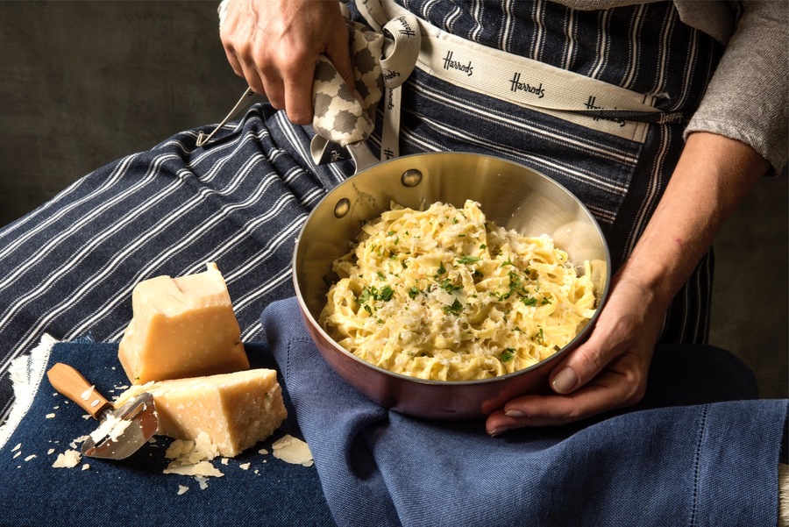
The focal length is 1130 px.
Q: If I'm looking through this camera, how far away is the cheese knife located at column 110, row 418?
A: 81.9 centimeters
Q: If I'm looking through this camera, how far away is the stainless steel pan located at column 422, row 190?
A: 94.9 centimeters
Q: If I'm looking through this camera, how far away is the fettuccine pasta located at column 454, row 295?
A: 84.4 centimeters
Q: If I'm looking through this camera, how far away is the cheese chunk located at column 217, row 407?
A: 79.7 centimeters
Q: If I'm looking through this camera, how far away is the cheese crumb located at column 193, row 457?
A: 81.1 centimeters
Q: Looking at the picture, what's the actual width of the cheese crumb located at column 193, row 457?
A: 3.8 centimeters
